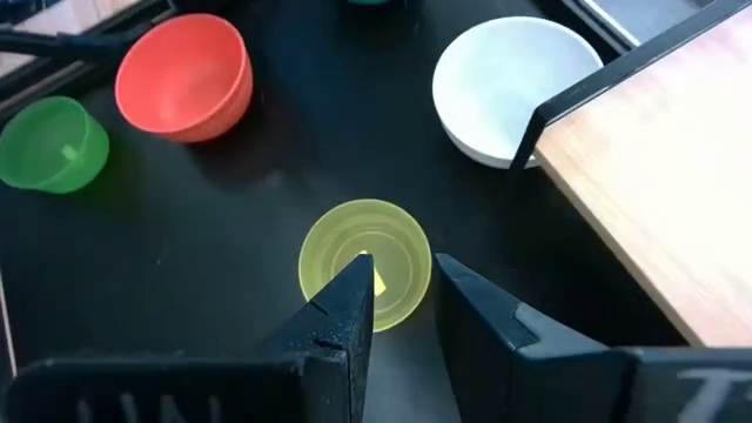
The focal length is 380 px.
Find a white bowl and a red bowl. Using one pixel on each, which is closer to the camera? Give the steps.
White bowl: pixel (518, 58), depth: about 37.8 cm
Red bowl: pixel (183, 82), depth: about 47.1 cm
Comparison: 37.8 < 47.1
Answer: white bowl
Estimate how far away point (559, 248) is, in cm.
35.7
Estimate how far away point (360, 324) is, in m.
0.070
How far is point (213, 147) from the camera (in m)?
0.457
